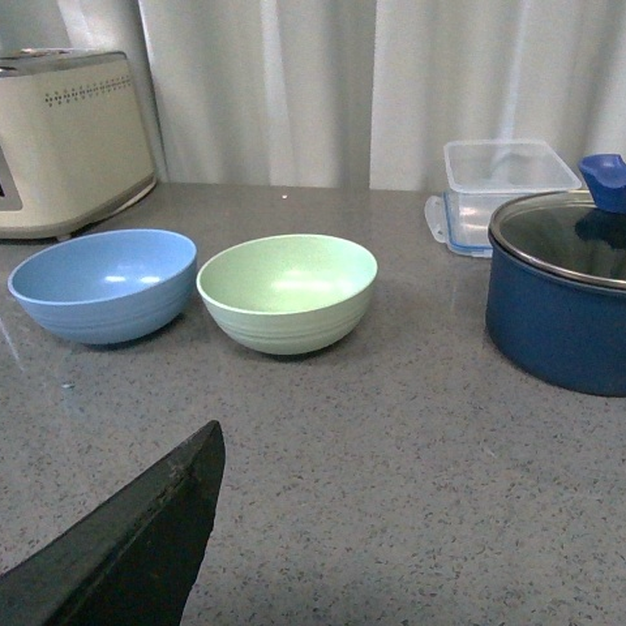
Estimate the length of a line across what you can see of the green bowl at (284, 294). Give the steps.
Real size ~ 12.2 cm
Edge pixels: (201, 294), (371, 294)
Apparent size = 371 - 201 = 170 px
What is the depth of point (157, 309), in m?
0.379
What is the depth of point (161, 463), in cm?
8.5
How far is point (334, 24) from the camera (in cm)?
65.0
